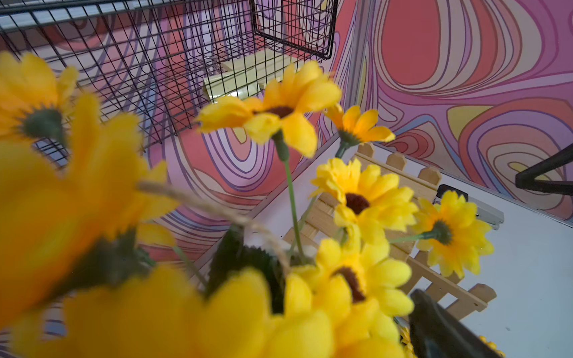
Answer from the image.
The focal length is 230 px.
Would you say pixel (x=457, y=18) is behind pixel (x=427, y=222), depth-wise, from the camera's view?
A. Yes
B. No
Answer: A.
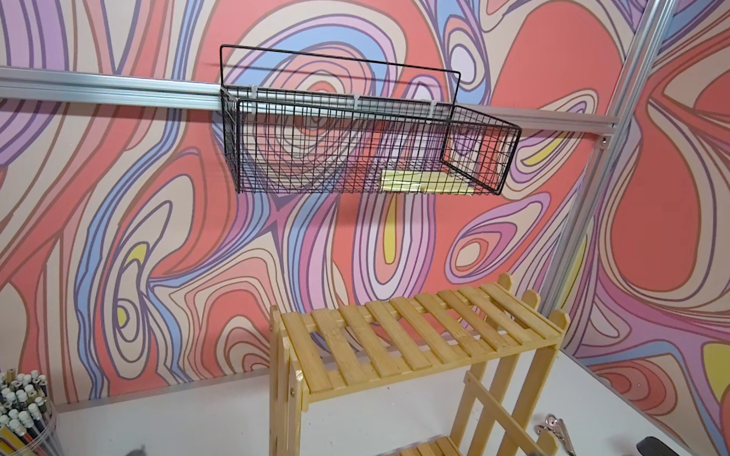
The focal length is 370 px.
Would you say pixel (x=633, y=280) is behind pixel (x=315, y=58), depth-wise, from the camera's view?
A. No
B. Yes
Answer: B.
